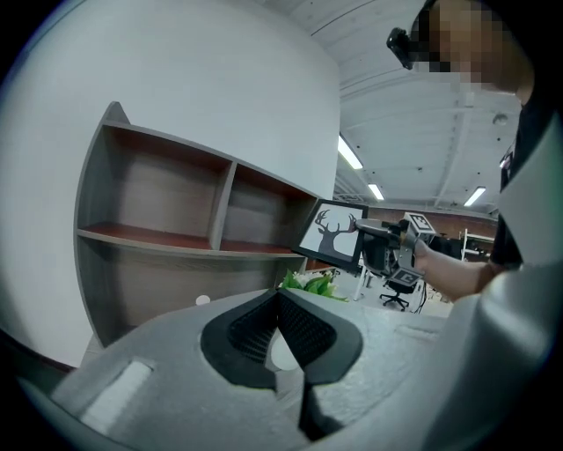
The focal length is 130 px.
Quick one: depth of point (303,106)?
0.567 m
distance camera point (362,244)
0.265 m
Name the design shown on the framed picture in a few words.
A dark antlered deer head silhouette
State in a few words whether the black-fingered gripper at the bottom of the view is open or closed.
Mostly closed
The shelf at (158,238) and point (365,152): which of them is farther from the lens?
point (365,152)
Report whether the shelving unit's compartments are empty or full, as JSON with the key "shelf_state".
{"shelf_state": "empty"}
